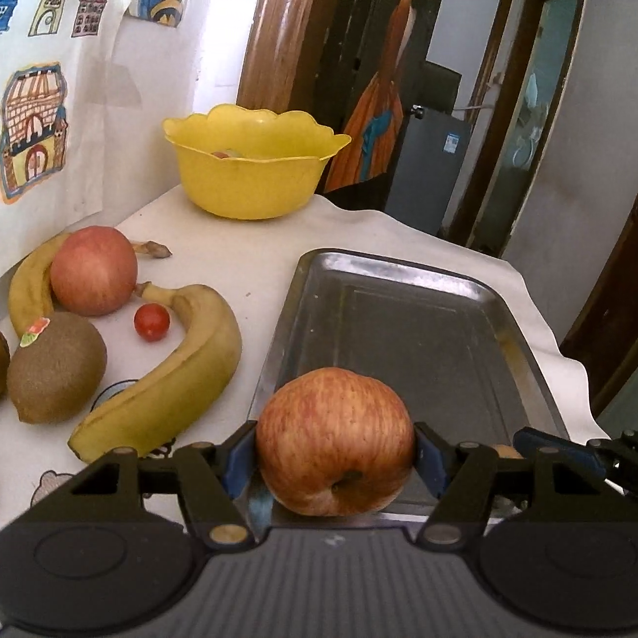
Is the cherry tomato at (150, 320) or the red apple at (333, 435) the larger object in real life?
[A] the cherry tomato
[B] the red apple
[B] the red apple
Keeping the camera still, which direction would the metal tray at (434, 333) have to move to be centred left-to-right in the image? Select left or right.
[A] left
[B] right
[A] left
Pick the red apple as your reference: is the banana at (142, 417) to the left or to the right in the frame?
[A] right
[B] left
[B] left
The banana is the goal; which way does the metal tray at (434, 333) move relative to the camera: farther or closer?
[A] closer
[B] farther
[A] closer
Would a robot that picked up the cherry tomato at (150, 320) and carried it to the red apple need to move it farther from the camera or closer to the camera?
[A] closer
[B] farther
[A] closer
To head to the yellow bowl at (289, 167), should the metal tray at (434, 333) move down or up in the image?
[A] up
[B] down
[A] up
